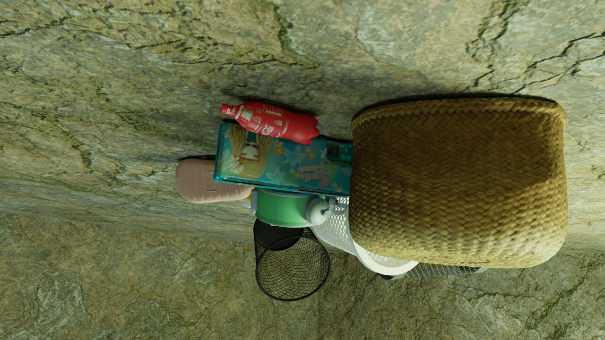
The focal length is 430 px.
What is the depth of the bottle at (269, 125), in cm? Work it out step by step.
Edge pixels: (220, 107), (319, 133)
Actual size ≈ 14.0 cm
Apparent size = √((319 − 220)² + (133 − 107)²) = 102 px
Distance from the camera = focal length × actual size / apparent size = 430 × 14.0 / 102 = 59.0 cm
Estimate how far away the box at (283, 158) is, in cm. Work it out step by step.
Edge pixels: (216, 151), (352, 169)
Actual size ≈ 21.8 cm
Apparent size = √((352 − 216)² + (169 − 151)²) = 137 px
Distance from the camera = focal length × actual size / apparent size = 430 × 21.8 / 137 = 68.4 cm
